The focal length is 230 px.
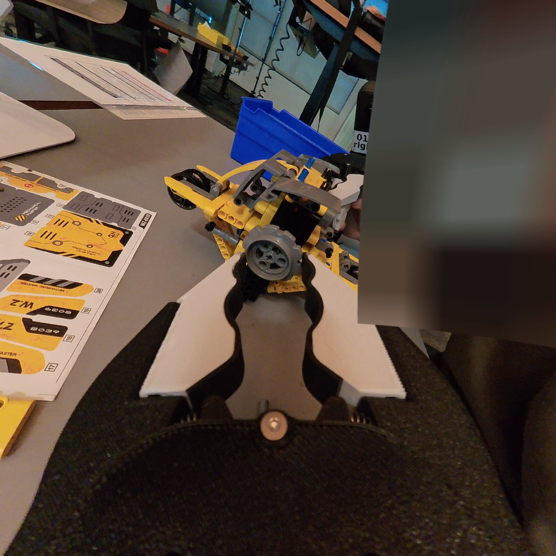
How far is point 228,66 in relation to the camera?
11.467 feet

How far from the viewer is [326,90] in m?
1.396

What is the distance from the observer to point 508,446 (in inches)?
8.20

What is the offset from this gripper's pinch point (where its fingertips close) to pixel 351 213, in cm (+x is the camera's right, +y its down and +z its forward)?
(11.0, -8.3, 19.9)

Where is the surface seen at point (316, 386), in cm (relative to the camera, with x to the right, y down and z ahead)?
(1.2, 3.4, 7.4)

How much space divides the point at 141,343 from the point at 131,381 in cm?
1.4

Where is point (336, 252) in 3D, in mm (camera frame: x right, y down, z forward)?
(56, -25, 223)

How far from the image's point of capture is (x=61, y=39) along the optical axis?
4.433 ft

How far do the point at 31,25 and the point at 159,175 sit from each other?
2.334 meters

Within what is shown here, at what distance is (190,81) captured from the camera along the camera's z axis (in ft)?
10.775

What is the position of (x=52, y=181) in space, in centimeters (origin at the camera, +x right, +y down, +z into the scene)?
(-21.0, -9.0, 21.7)

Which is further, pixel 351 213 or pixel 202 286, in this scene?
pixel 351 213

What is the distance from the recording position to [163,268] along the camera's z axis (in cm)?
21.1

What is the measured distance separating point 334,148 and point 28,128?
0.555 m

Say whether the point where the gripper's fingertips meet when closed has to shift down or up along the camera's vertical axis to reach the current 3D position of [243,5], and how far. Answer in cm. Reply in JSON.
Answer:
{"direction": "up", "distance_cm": 330.4}

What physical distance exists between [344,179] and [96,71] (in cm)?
53.0

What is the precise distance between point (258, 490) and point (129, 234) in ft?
0.773

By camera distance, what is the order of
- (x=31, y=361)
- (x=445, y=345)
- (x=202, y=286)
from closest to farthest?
(x=202, y=286) < (x=31, y=361) < (x=445, y=345)

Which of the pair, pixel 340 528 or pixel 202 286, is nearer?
pixel 340 528

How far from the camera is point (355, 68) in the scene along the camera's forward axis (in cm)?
163.8

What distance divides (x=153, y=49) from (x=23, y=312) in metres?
3.923

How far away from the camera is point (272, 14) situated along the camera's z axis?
4.529 m

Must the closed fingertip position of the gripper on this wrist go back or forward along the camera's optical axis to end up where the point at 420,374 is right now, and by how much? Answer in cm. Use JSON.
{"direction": "back", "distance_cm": 8.5}

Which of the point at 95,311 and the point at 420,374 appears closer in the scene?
the point at 420,374

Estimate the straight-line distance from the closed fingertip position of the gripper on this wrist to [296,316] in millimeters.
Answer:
115

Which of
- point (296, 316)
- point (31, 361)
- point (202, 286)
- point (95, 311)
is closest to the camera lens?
point (202, 286)

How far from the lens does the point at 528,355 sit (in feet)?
0.652
